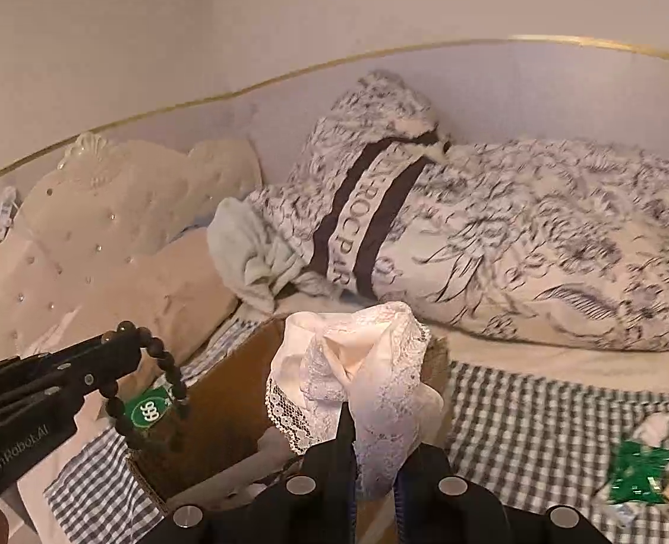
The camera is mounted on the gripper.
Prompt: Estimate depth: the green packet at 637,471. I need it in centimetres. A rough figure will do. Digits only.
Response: 23

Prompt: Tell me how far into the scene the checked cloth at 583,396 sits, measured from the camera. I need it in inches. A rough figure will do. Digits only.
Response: 15

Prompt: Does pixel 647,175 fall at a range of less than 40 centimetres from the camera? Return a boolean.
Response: False

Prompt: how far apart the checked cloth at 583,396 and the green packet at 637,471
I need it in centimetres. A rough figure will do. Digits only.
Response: 16

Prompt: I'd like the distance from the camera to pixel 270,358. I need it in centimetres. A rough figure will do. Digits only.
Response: 45

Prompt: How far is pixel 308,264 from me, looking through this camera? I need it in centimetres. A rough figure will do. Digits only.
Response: 69

